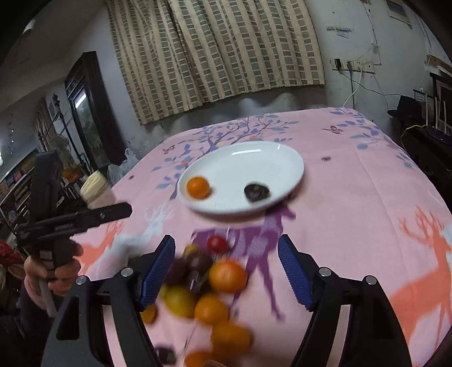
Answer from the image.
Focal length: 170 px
The span of the red tomato from edge to edge is 29mm.
Measured from the camera, the farther of the pink cloth seen at 364,211 and the jar is the jar.
Ranking the white plate and the red tomato by depth, the farther comes out as the white plate.
